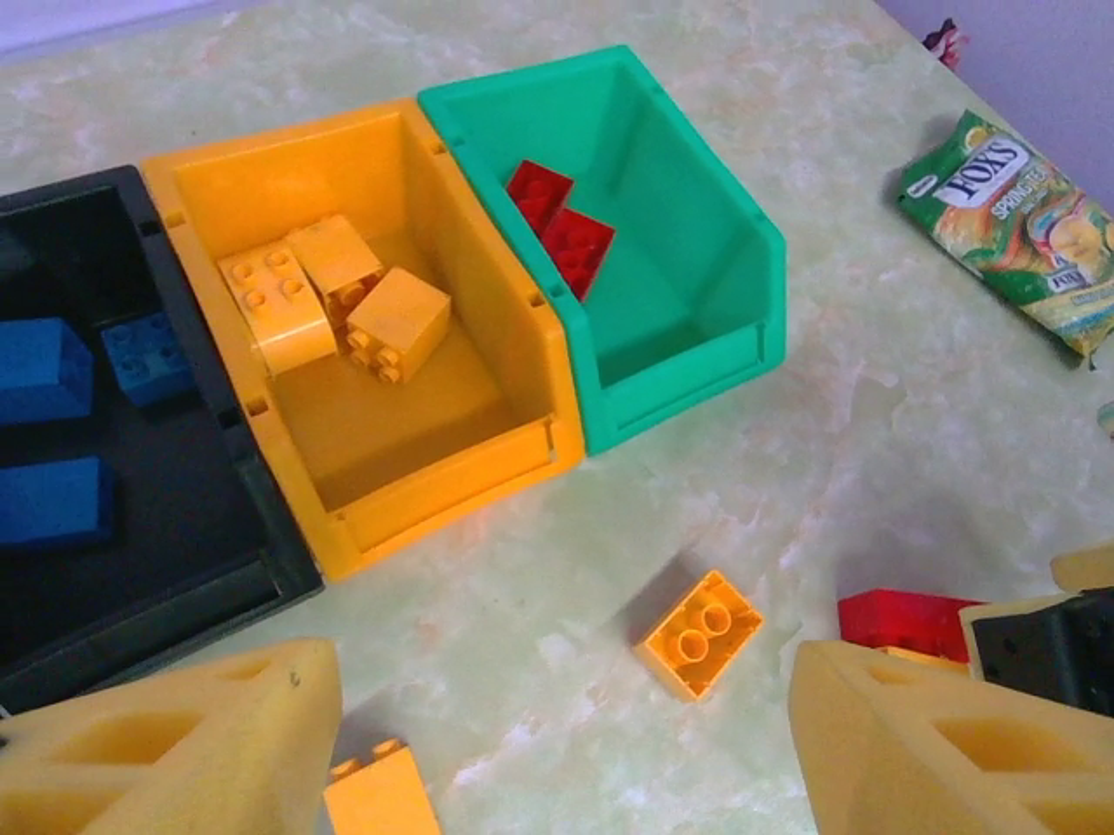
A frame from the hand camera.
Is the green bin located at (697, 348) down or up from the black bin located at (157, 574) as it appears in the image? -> up
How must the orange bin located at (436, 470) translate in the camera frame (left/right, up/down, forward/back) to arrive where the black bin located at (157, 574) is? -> 116mm to the left; 44mm down; 5mm forward
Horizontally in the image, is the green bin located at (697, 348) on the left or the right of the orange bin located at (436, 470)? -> right
